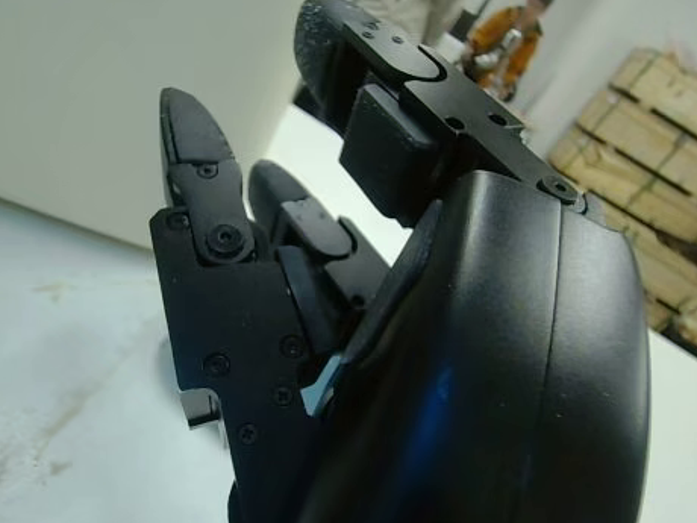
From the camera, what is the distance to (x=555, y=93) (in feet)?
8.99

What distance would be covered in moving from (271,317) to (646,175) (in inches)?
118.82

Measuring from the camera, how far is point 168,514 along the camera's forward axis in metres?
0.15

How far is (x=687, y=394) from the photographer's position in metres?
0.48

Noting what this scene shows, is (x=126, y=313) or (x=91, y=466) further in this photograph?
(x=126, y=313)

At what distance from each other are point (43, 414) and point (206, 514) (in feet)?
0.22

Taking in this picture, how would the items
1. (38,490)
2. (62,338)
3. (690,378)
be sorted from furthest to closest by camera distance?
(690,378)
(62,338)
(38,490)

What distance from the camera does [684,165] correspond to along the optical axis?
2.51m

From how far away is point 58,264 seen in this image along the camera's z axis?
20.4cm

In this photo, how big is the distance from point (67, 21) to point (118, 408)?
0.15 meters

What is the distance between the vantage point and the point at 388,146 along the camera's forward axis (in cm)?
9.2

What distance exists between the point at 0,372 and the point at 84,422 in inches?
1.36

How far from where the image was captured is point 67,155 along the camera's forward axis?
0.20 metres

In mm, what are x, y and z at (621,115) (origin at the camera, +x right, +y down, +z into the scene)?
(1470, -781, 2551)

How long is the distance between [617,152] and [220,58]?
288.9cm

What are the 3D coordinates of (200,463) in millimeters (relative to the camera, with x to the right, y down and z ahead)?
(-56, 76, 167)

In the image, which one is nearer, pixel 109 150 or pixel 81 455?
pixel 81 455

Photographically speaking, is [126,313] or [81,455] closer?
[81,455]

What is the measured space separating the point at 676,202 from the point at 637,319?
305.3 centimetres

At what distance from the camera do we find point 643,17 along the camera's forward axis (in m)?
2.56

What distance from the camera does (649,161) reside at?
2555 mm

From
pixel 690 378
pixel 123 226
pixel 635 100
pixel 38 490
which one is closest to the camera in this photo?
pixel 38 490

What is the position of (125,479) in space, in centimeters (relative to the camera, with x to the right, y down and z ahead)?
(-7.6, 7.5, 14.9)
